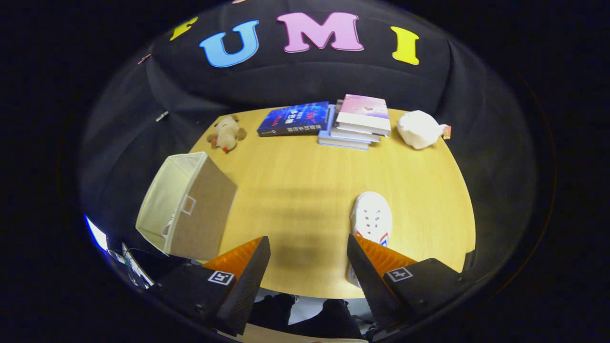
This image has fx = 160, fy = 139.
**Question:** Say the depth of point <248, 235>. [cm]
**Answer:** Point <248, 235> sits about 34.3 cm away.

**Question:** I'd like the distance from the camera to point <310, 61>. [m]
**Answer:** Estimated at 0.520 m.

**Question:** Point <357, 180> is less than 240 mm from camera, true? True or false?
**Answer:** False

